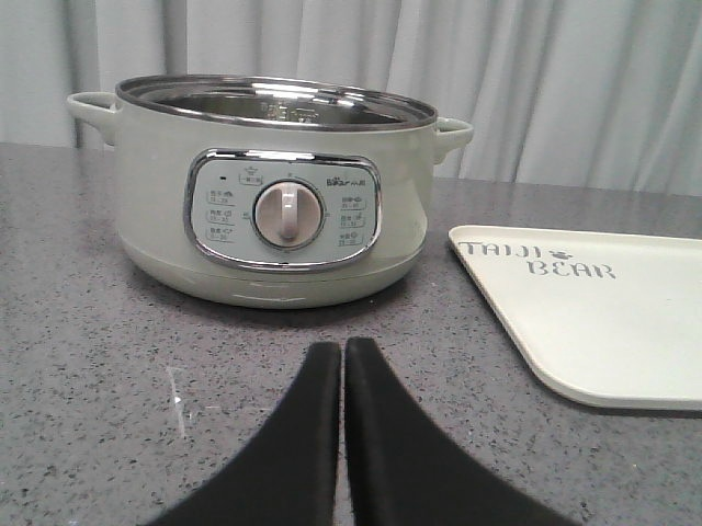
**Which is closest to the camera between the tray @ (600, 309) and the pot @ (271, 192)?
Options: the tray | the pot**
the pot

